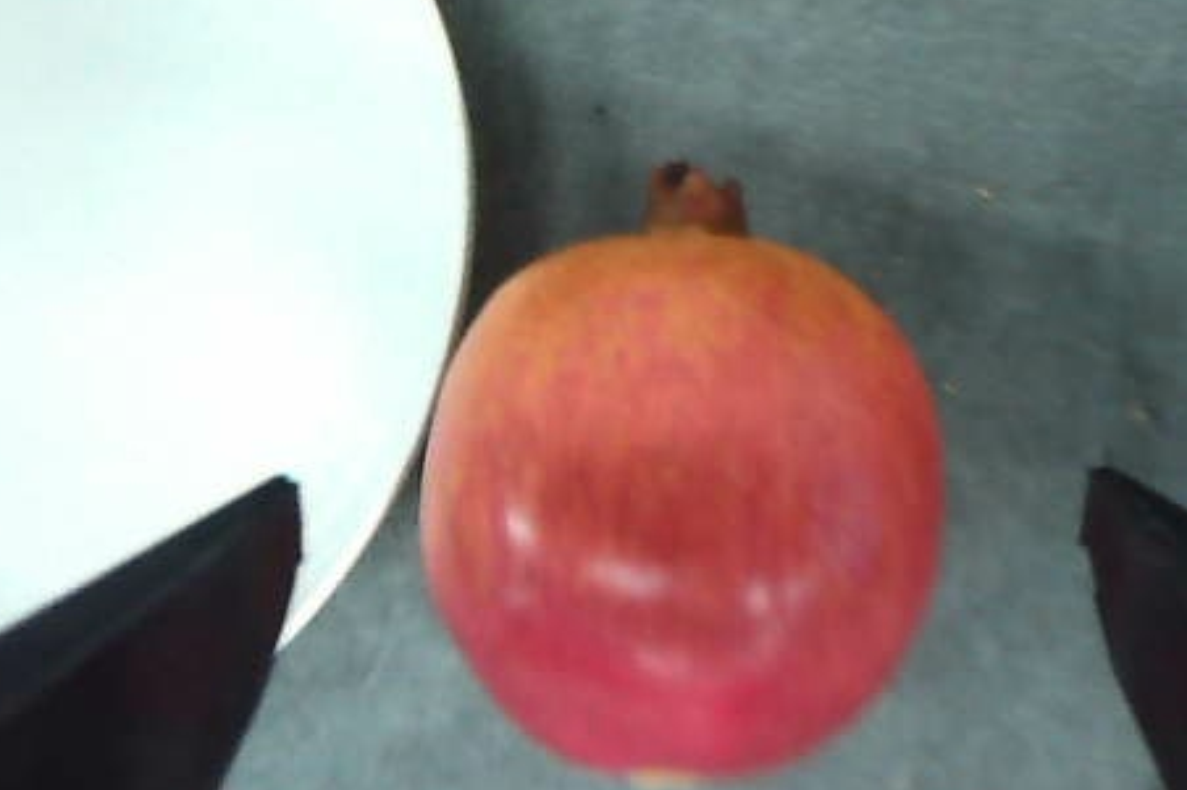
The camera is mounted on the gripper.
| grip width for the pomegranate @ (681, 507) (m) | 0.073 |
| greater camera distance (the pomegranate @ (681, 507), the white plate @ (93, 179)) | white plate |
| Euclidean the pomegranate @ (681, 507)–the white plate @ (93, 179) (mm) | 167 |
